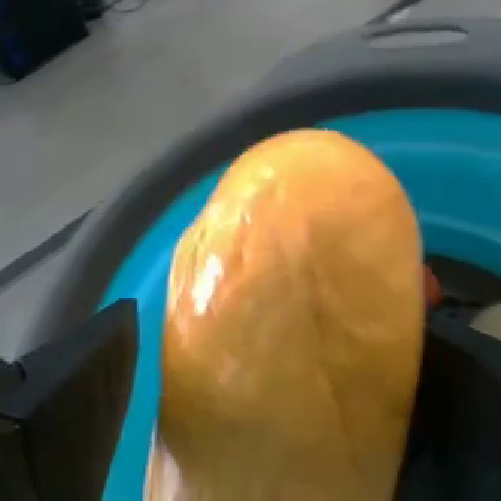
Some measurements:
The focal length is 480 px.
Is the yellow-orange oblong fruit near x=298, y=300 less than 7.4 cm away from the gripper tips or not? (Y/N)

Y

